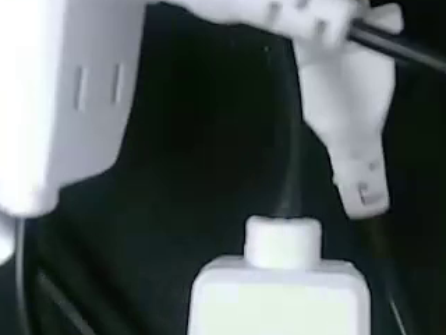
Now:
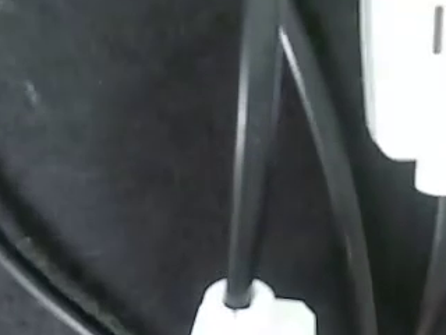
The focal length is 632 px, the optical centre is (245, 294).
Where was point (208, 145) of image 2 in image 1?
out of view
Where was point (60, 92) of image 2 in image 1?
out of view
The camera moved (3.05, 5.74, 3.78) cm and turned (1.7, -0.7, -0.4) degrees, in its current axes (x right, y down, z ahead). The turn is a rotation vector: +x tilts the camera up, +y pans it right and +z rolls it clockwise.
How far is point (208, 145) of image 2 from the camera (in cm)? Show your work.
Same point in image 1: out of view, so can't triangulate
Depth ≈ 11.5 cm
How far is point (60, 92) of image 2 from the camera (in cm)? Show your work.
Same point in image 1: out of view, so can't triangulate
Depth ≈ 11.2 cm
